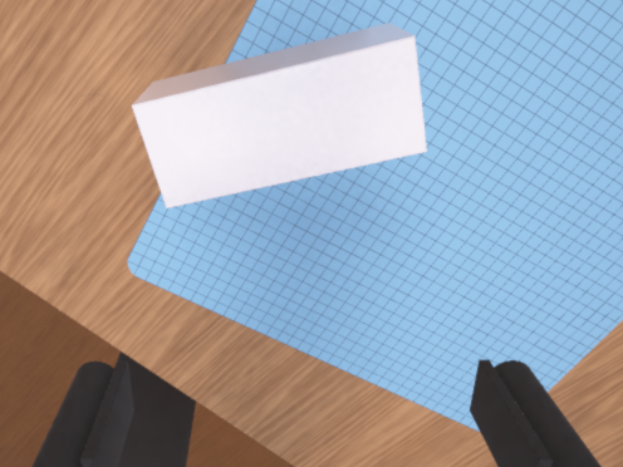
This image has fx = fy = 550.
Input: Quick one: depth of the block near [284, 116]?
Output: Approximately 25 cm.
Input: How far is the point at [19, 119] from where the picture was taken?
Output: Approximately 30 cm.
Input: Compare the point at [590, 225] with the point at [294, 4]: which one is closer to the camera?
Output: The point at [294, 4].
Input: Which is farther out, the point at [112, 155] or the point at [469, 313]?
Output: The point at [469, 313].
